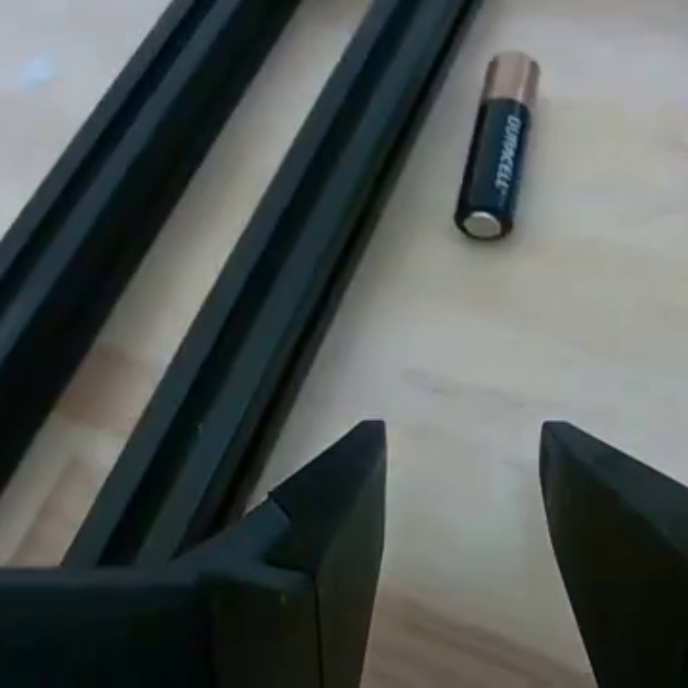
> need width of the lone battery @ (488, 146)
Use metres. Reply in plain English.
A gripper closing on the lone battery @ (488, 146) needs an opening of about 0.013 m.
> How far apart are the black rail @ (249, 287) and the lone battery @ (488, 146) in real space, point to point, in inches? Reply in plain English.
The distance from the black rail @ (249, 287) to the lone battery @ (488, 146) is 2.6 in.
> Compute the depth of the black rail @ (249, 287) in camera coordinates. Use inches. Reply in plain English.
Measured from the camera, the black rail @ (249, 287) is 5.3 in away.
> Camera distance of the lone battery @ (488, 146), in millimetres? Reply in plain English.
Seen from the camera, the lone battery @ (488, 146) lies at a depth of 149 mm.
